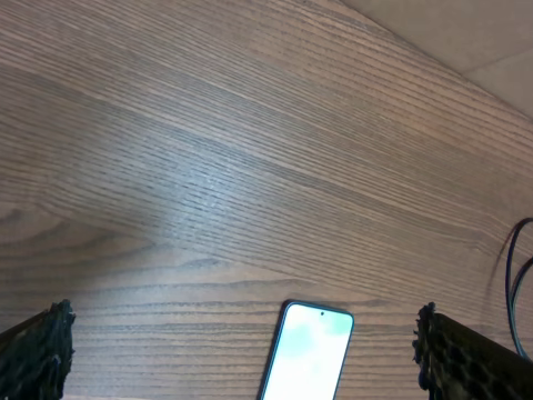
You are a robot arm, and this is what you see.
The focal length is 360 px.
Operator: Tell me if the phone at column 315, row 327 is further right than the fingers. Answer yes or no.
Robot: yes
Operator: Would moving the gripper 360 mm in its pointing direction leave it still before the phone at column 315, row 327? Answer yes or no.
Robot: no
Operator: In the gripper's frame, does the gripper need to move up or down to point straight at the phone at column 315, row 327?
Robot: down
